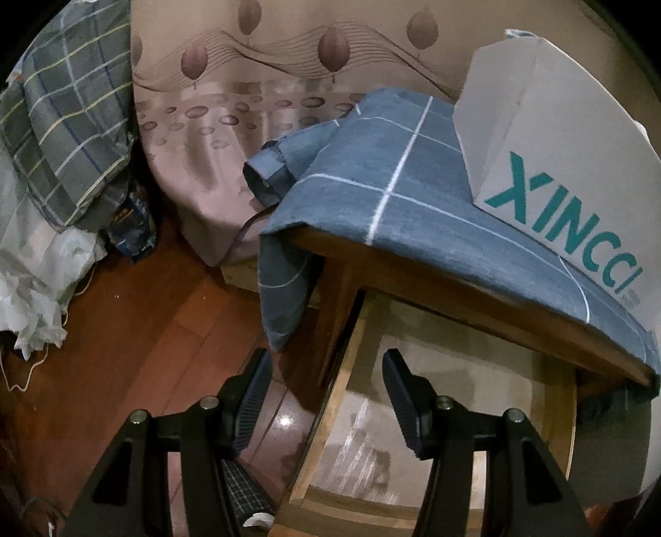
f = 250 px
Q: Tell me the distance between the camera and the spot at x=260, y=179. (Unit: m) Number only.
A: 0.408
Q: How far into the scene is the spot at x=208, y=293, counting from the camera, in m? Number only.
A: 0.619
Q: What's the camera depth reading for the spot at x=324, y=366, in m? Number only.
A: 0.382
